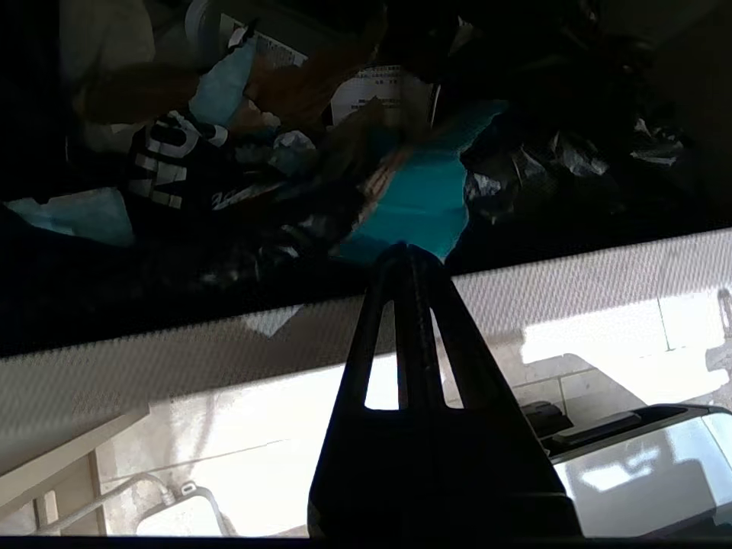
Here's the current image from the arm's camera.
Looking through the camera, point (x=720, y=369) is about 77.4 cm away.
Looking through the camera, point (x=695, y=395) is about 76.4 cm away.
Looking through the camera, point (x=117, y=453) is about 65.8 cm away.
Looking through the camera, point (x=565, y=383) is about 74.0 cm away.
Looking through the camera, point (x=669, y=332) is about 76.8 cm away.
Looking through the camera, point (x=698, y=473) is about 47.7 cm away.
